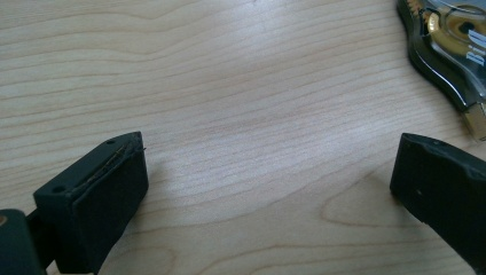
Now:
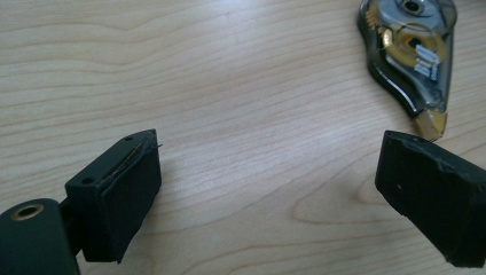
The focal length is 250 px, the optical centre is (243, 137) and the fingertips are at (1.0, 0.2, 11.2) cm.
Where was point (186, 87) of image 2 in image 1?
[210, 77]
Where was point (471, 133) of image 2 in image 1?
out of view
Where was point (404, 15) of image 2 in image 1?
out of view
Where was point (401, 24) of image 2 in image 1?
[451, 7]
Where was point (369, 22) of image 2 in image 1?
[412, 6]
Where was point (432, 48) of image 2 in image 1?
out of view
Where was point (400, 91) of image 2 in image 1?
[447, 82]
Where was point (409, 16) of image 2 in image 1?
out of view
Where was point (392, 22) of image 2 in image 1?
[440, 5]
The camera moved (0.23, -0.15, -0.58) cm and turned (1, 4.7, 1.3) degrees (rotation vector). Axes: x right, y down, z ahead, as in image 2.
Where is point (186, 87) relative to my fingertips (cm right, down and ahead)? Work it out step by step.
Same point in image 1: (210, 77)
Lens distortion: small
Without the rotation = (210, 77) rotated by (-1, -4.7, -1.3) degrees = (188, 82)
Parallax in y = 82 - 87 = -5 px, too small to triangulate
Estimated depth ≈ 12.2 cm
Right of the camera = (x - centre x) * depth / focal length = (186 - 243) * 12.2 / 250 = -2.8 cm
Down from the camera = (y - centre y) * depth / focal length = (87 - 137) * 12.2 / 250 = -2.4 cm
Offset = (right, down, depth) - fingertips = (-2.8, -2.4, 12.2) - (1.0, 0.2, 11.2) = (-3.8, -2.6, 1.0) cm
Is that point where the fingertips would close? no
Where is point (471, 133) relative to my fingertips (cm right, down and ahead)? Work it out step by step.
Same point in image 1: out of view, so can't triangulate
Estimated depth ≈ 11.9 cm
Right of the camera = (x - centre x) * depth / focal length = (471 - 243) * 11.9 / 250 = 10.9 cm
Down from the camera = (y - centre y) * depth / focal length = (133 - 137) * 11.9 / 250 = -0.2 cm
Offset = (right, down, depth) - fingertips = (10.9, -0.2, 11.9) - (1.0, 0.2, 11.2) = (9.9, -0.4, 0.7) cm
Is that point where the fingertips would close? no
